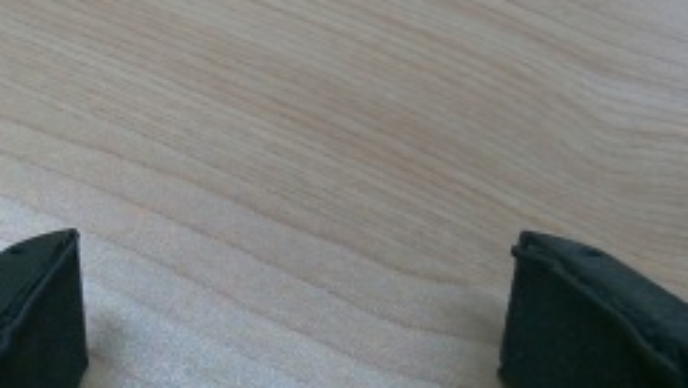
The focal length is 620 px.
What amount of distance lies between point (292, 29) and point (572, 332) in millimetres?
94

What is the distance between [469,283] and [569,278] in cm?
3.7

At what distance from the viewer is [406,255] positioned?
118 millimetres

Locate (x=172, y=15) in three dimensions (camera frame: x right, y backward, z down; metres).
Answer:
(-0.040, -0.143, -0.042)

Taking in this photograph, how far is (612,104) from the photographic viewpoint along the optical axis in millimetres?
145

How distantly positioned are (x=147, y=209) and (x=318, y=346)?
0.137 ft

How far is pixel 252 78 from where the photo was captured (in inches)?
5.35

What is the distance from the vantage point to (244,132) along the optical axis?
128mm

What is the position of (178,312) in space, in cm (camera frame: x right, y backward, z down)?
(-2.9, -10.6, 2.1)

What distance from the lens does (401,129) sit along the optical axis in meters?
0.134

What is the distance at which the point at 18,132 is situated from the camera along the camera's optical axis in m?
0.121

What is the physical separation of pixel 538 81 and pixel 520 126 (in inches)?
0.55

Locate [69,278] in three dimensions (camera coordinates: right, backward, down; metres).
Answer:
(-0.037, -0.079, 0.011)

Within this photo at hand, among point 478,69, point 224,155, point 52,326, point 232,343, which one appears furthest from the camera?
point 478,69

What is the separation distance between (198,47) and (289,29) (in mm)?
22

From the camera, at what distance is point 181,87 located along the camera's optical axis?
0.132 m

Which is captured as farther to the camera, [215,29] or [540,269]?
[215,29]

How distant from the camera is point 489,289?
117mm

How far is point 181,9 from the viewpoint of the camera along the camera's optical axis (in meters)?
0.144

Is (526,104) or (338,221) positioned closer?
(338,221)

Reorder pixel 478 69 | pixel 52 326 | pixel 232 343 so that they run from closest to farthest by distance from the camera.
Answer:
1. pixel 52 326
2. pixel 232 343
3. pixel 478 69

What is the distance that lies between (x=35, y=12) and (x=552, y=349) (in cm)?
12.9
